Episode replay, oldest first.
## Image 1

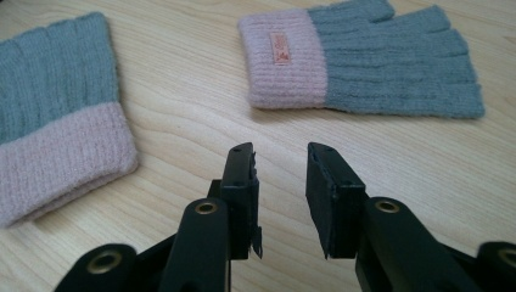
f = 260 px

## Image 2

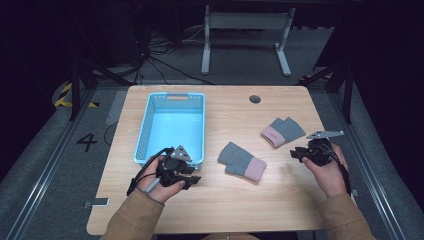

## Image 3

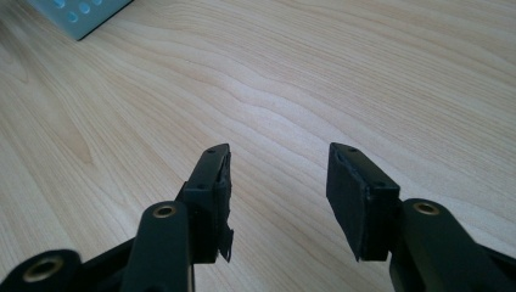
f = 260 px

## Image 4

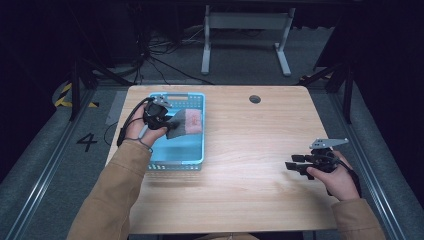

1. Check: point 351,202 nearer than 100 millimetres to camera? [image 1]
yes
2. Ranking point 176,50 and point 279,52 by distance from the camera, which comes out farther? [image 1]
point 176,50
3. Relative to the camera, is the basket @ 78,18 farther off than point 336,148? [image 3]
yes
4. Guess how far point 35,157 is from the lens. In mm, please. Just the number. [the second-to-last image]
208
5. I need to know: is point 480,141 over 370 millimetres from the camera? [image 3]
no
